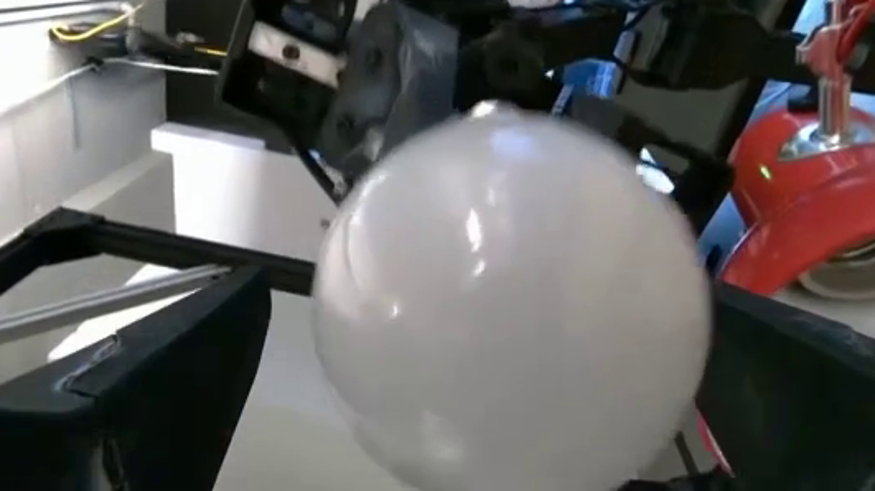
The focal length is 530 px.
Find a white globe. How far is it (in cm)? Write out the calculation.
Pixel: (513, 292)
Edge pixels: (315, 301), (709, 301)
Apparent size = 709 - 315 = 394 px
Physical size ≈ 6.4 cm
Distance from the camera = focal length * physical size / apparent size = 530 * 6.4 / 394 = 8.6 cm
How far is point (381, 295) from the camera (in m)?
0.08
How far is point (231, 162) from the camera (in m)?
3.47
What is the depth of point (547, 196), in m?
0.08
